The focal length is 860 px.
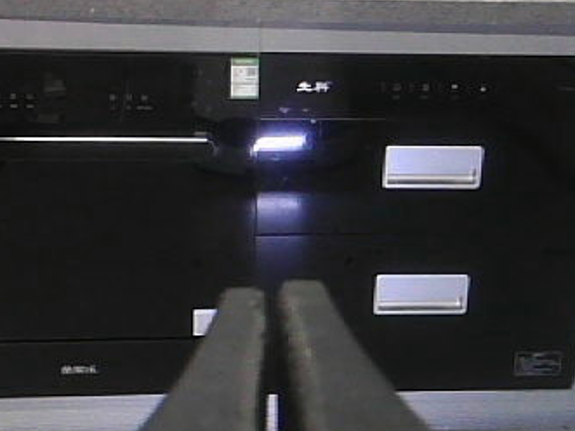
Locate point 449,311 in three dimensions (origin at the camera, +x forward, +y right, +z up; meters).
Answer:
(1.535, 0.282, -0.166)

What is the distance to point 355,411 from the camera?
0.086 meters

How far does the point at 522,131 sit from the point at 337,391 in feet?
4.531

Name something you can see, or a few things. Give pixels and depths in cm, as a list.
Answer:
- black oven (63, 216): 137.1 cm

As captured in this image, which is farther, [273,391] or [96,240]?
[96,240]

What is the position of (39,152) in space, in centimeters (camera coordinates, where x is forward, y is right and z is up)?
(132.3, -38.5, 9.9)

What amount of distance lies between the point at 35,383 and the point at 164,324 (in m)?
0.243

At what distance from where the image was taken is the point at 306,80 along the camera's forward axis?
4.381ft

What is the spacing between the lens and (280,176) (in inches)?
54.90

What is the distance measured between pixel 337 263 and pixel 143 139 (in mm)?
395

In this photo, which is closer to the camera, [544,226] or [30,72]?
[30,72]

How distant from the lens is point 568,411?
1.646 meters

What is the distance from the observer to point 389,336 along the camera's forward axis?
5.063 ft

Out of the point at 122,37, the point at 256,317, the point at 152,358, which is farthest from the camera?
the point at 152,358

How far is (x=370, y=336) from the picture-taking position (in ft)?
5.050

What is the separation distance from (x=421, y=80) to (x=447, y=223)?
0.843 ft

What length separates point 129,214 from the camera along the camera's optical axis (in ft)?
4.548

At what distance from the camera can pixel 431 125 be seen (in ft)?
4.554
